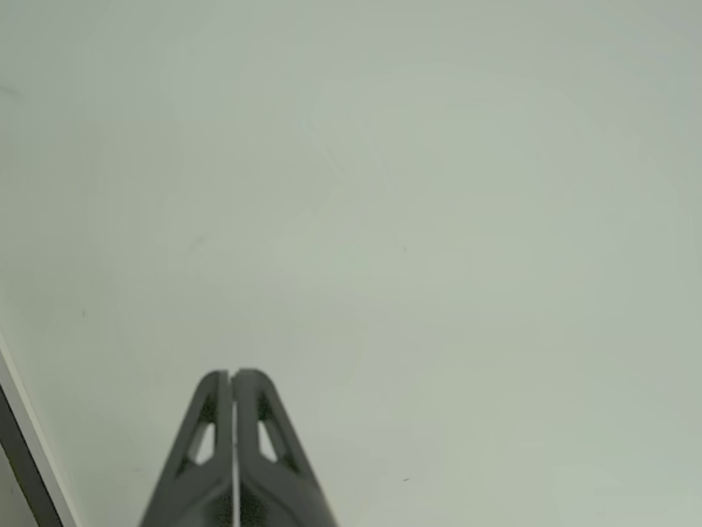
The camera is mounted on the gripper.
Roughly how much farther back than point (223,310) is point (608,494)?
1) 8.9 in
2) 6.2 in
3) 4.3 in
4) 12.8 in
2

How far are point (379,446) and point (543,74) from each other?
1) 19.4 in
2) 31.3 in
1

Is point (621,409) or is point (167,294) the farther one from the camera?
1) point (167,294)
2) point (621,409)
2

How far does the camera sit from point (679,142)?
1) 58.8 in
2) 27.4 in
3) 12.8 in
2

Point (379,446) nearer to the lens than point (543,74)?
1) Yes
2) No
2

